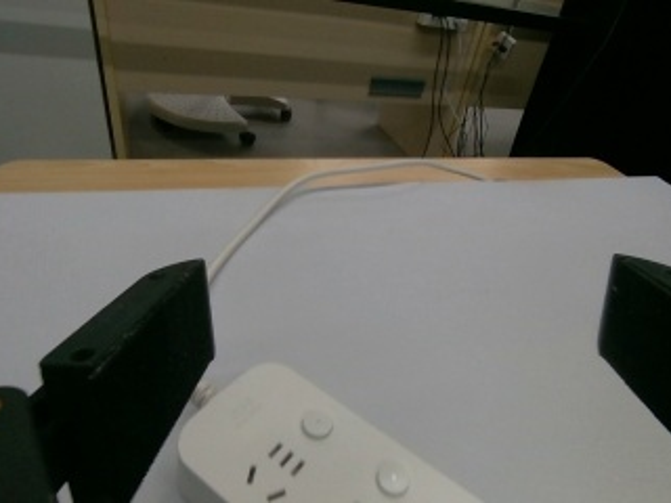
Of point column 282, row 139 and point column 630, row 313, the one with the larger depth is point column 282, row 139.
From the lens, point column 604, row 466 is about 0.25 metres away.
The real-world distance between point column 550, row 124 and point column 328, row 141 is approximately 0.96 metres.
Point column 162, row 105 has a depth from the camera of 1.84 metres.
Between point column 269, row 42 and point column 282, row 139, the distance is 0.59 metres.
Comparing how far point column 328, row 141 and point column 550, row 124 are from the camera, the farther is point column 328, row 141.
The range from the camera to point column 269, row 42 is 1.39 metres.
